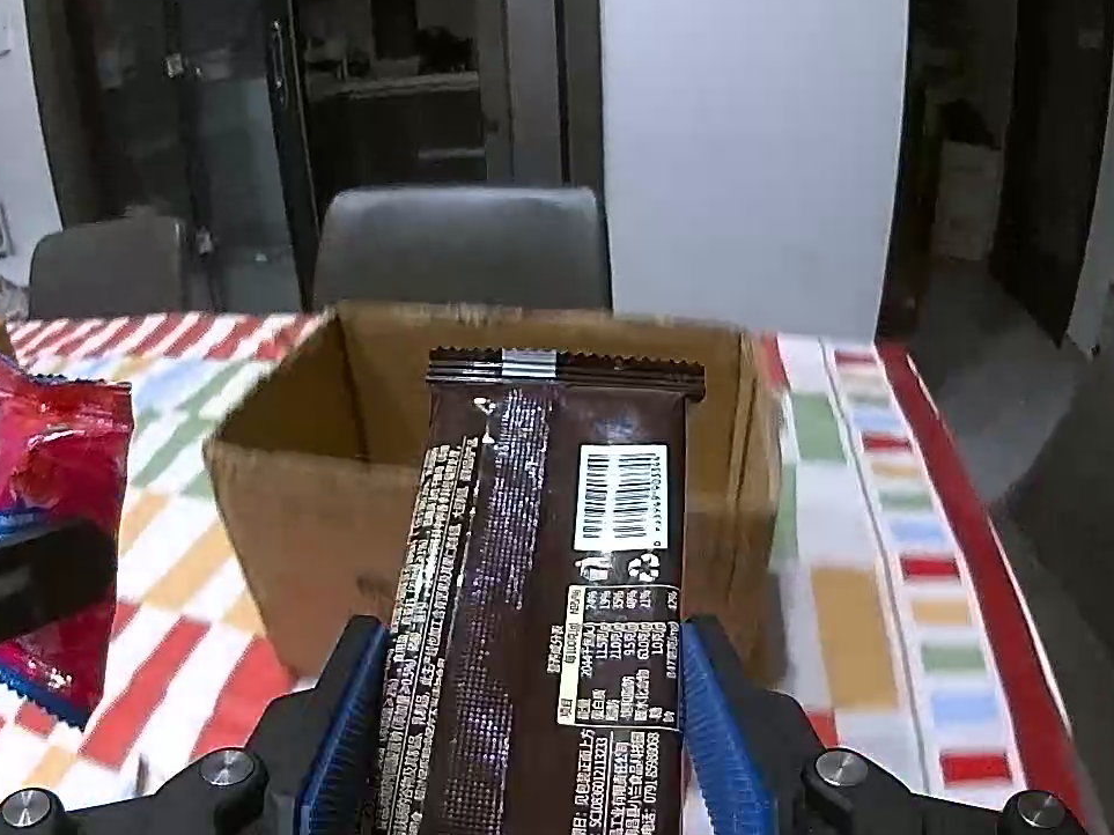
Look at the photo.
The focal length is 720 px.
> If air were blown at the red packet at (x=43, y=449) from the outside inward toward the photo's middle, which way would the red packet at (x=43, y=449) be pushed, left or right?
right
> As a diptych made by cutting this image in two, which panel omits the part of the cardboard box at (x=312, y=464), left or right?
right
